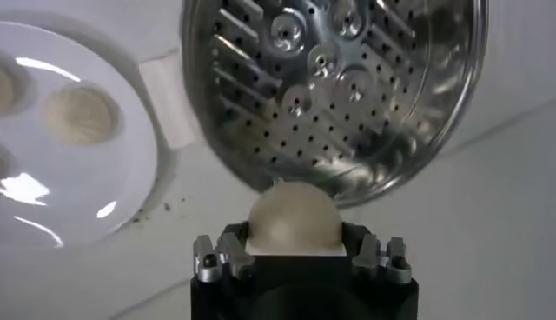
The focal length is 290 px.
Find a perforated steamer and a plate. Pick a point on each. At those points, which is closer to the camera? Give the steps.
Perforated steamer: at (347, 79), depth ≈ 32.6 cm
Plate: at (52, 186), depth ≈ 43.5 cm
Depths: 32.6 < 43.5
Answer: perforated steamer
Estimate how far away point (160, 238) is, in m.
0.507
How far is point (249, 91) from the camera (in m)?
0.312
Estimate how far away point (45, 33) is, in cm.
35.4
